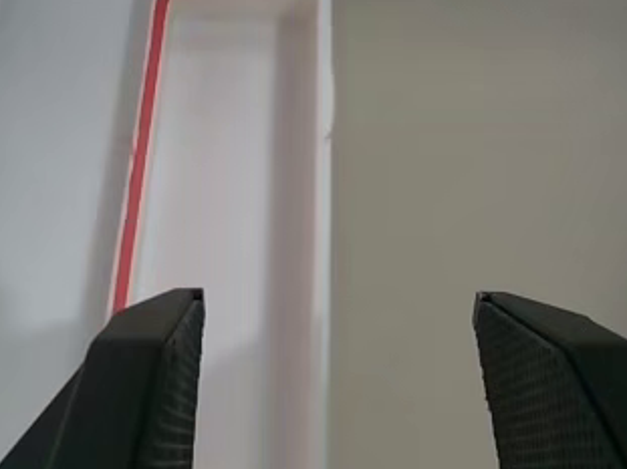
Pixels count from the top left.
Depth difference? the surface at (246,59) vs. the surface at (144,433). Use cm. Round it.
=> Estimated 13 cm.
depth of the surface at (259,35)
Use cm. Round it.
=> It's roughly 20 cm from the lens.
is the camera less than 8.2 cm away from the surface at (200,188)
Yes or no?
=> No.
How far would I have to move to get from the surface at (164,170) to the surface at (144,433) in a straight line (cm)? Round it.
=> The distance is about 12 cm.
